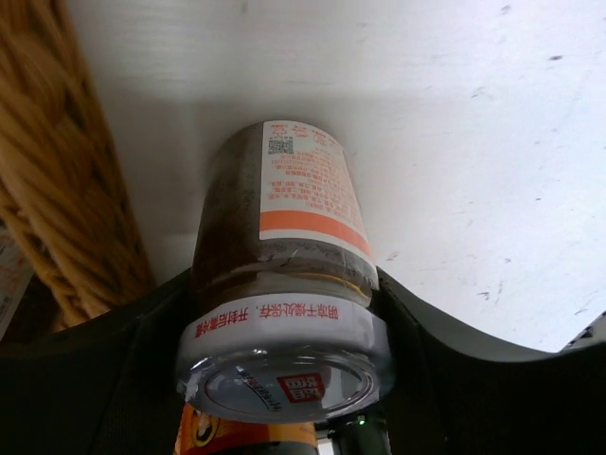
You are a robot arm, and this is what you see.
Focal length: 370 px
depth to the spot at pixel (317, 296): 8.9 cm
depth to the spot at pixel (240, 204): 11.4 cm
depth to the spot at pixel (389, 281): 12.5 cm
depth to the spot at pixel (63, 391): 6.0 cm
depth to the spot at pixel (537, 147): 18.4 cm
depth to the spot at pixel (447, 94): 15.5 cm
